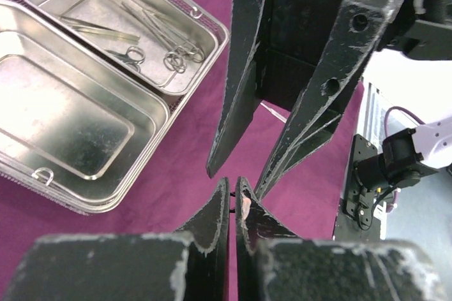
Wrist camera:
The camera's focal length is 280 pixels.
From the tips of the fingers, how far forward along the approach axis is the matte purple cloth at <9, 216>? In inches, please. The axial distance from the jaws to the matte purple cloth at <9, 216> is 1.8 inches.
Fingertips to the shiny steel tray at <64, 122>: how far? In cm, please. Measured at the fingertips, my distance to the shiny steel tray at <64, 122> is 28.6 centimeters.
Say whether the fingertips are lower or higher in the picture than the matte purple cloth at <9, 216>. The fingertips are higher in the picture.
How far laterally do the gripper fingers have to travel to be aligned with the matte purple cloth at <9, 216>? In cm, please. Centering the tool tip on the matte purple cloth at <9, 216> calls for a sideways translation of 23.4 centimeters left.
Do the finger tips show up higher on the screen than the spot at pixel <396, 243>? Yes.
